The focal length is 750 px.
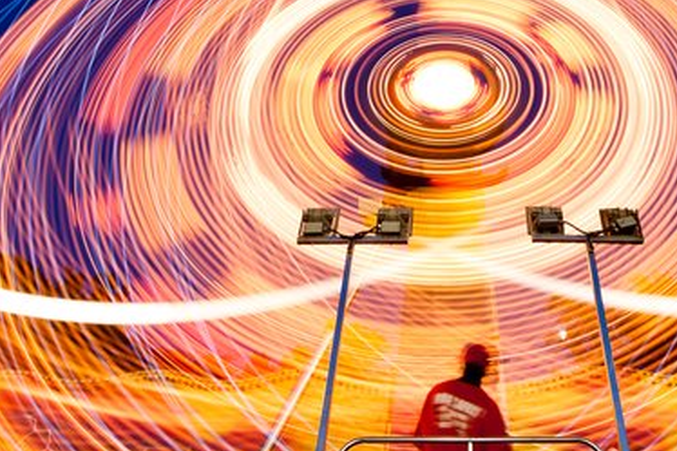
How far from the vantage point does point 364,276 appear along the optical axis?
1511 cm

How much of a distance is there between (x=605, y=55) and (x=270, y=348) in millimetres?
8579

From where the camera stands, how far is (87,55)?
14.3 meters

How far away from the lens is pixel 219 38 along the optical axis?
45.9ft

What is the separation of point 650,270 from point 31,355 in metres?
12.1

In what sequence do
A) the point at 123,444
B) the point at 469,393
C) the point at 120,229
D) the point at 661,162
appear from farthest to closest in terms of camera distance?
the point at 123,444 → the point at 120,229 → the point at 661,162 → the point at 469,393

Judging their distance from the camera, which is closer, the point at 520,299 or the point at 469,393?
the point at 469,393

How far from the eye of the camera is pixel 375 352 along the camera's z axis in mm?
15571

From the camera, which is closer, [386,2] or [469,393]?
[469,393]

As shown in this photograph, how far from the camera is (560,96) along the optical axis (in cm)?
1316

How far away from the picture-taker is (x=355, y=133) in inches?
548

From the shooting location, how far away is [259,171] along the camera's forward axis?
13648 millimetres

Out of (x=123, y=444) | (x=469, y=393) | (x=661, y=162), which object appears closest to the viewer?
(x=469, y=393)

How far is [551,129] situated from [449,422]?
28.8 feet

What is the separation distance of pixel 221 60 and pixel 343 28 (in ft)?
7.57

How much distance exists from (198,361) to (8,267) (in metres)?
3.94

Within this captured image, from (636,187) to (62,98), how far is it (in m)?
10.4

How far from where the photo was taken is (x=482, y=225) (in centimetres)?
1412

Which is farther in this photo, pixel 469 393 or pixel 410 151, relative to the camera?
pixel 410 151

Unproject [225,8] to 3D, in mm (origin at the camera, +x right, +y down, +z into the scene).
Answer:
(-2081, -4070, 14052)

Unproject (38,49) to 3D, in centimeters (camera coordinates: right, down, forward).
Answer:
(-527, -316, 1394)

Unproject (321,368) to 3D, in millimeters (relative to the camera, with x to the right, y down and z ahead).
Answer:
(-309, 3043, 16528)

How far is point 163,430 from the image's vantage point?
711 inches
